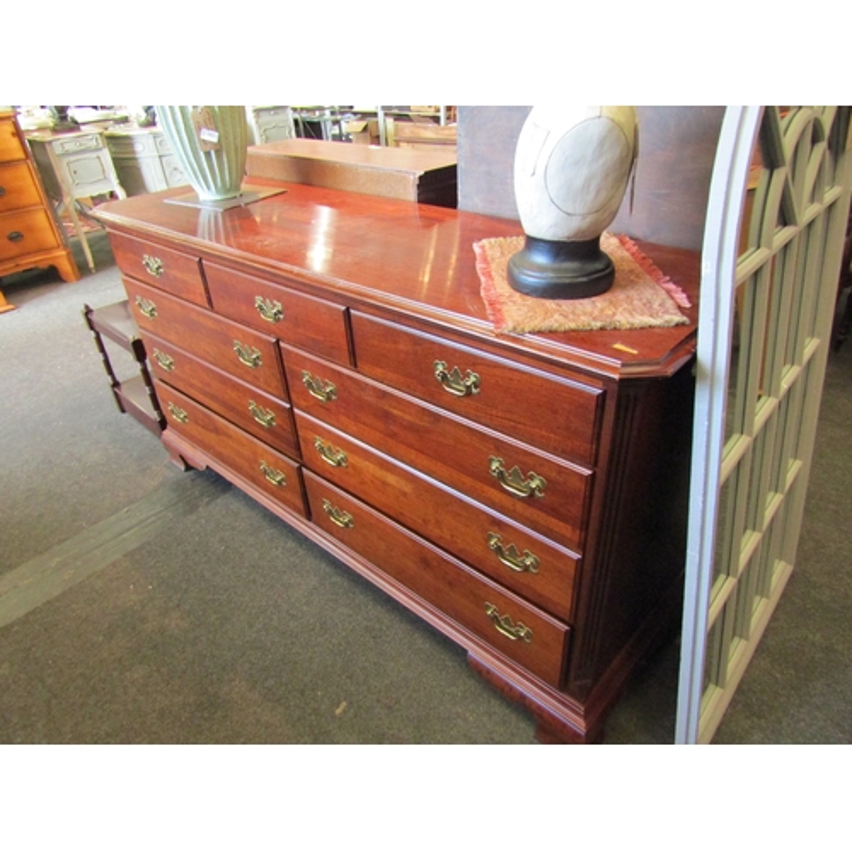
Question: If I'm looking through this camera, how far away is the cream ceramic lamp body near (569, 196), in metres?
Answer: About 1.230 m

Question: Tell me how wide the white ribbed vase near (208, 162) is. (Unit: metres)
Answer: About 0.278 m

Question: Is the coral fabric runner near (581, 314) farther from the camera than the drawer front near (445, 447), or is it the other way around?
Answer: The drawer front

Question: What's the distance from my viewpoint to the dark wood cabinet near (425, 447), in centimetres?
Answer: About 154.9 cm

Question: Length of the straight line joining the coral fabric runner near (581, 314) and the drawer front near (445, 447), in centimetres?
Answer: About 39.7 cm

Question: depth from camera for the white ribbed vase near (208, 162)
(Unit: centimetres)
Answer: About 198.1 cm

